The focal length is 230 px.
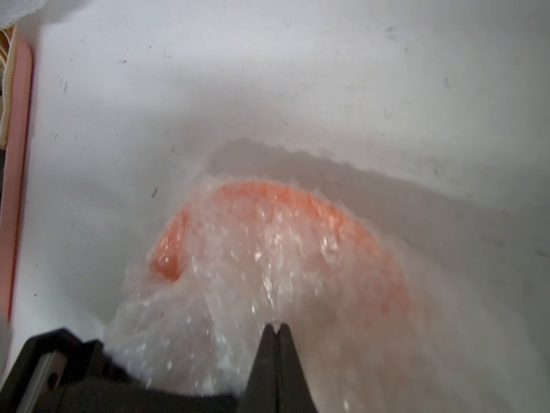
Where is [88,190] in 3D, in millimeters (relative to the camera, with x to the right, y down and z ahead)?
(-158, -13, 196)

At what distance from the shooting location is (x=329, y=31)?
108mm

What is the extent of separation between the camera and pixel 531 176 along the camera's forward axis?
0.263 feet

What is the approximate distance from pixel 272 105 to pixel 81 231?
0.197 metres

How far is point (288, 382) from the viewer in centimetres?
6.6

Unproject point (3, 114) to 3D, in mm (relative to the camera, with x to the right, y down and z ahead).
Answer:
(-264, -84, 224)

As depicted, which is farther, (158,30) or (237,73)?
(158,30)

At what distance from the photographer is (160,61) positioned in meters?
0.158

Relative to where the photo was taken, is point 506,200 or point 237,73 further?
point 237,73

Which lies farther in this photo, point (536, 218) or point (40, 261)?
point (40, 261)

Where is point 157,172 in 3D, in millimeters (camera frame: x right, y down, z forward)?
(-80, -21, 158)

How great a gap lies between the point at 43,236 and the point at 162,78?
7.97 inches

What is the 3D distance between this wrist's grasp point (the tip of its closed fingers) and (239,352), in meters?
0.018

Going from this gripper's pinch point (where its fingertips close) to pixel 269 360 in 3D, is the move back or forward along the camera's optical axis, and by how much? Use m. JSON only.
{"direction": "back", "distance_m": 0.021}

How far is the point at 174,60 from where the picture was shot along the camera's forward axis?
0.152 meters

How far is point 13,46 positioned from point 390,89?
34.3cm

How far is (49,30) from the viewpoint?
23.2cm

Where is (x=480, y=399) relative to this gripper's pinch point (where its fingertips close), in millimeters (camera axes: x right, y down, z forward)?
(77, 18, -8)

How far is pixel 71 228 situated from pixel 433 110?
0.907 feet

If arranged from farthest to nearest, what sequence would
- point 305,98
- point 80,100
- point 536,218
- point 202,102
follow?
point 80,100
point 202,102
point 305,98
point 536,218

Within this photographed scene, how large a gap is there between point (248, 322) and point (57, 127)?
26.0 cm

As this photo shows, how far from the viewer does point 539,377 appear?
0.081m

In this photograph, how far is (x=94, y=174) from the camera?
19.2 cm

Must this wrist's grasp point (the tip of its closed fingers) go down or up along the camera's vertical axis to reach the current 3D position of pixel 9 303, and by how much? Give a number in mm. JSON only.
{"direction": "down", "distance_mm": 51}

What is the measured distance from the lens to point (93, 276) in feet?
0.626

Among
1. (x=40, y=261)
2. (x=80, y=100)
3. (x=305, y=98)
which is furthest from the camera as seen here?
(x=40, y=261)

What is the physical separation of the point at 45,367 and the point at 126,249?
84 millimetres
